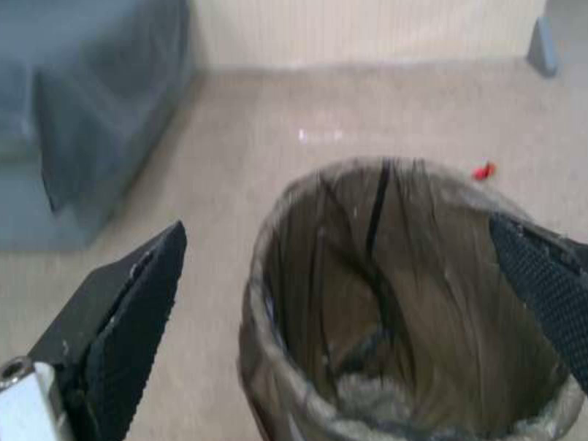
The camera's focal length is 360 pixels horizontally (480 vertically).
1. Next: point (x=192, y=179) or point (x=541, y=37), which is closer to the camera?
point (x=192, y=179)
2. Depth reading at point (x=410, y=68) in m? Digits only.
1.259
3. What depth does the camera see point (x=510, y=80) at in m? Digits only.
1.136
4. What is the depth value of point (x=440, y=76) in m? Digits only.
1.190
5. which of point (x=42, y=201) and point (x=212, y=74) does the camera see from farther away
point (x=212, y=74)
